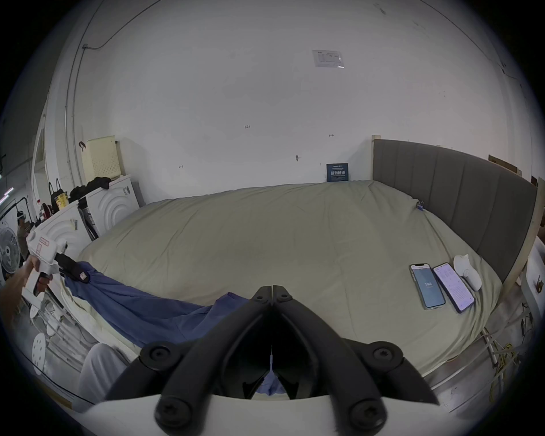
depth to pixel 169,268: 0.449 m.
depth to pixel 240,214: 0.764 m.
depth to pixel 383,133: 0.990 m.
depth to pixel 390,188: 0.772 m.
depth to pixel 240,126: 1.082 m.
depth to pixel 273,188: 1.106 m.
depth reading for pixel 237,276: 0.405 m.
